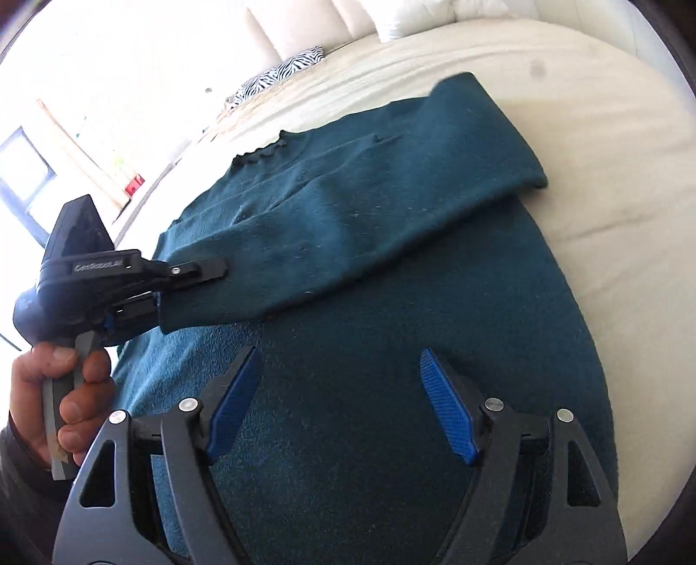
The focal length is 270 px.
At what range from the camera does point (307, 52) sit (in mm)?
1117

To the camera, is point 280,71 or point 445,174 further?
point 280,71

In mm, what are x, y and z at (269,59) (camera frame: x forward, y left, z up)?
(1275, 475, 1443)

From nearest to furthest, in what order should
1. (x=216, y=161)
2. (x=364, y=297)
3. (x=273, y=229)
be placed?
(x=364, y=297)
(x=273, y=229)
(x=216, y=161)

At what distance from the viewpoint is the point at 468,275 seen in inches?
5.18

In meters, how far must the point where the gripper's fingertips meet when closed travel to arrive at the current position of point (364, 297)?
0.038

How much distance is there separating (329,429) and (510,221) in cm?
14.8

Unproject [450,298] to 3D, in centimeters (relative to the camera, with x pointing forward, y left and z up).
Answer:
(13.1, -5.6, -0.9)

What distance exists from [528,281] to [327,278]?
112 millimetres

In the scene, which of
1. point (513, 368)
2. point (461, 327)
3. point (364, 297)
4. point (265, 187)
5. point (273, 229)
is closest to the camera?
point (513, 368)

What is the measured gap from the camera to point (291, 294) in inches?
6.51

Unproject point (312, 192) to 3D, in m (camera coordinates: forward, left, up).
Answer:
(0.207, 0.024, 0.070)

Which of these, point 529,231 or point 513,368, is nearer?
point 513,368

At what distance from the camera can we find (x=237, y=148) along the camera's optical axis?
0.496 metres

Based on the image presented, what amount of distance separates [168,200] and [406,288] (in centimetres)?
69.7

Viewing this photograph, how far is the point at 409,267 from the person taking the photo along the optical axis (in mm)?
150

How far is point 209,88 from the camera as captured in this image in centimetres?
153.2

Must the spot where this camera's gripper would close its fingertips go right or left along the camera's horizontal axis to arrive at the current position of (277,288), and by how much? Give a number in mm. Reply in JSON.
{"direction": "left", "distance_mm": 42}

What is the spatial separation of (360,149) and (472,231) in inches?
5.46

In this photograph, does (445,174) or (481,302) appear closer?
(481,302)

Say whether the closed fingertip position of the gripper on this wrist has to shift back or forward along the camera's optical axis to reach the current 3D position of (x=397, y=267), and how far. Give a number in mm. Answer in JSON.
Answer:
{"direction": "forward", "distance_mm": 24}

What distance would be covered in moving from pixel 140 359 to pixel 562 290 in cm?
37.8

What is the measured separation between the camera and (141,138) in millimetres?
1440

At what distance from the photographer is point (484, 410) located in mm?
65

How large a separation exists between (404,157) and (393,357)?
0.152m

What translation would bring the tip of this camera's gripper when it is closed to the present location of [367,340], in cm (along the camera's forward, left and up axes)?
(0.9, -1.2, 0.5)

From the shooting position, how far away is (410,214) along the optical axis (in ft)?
0.526
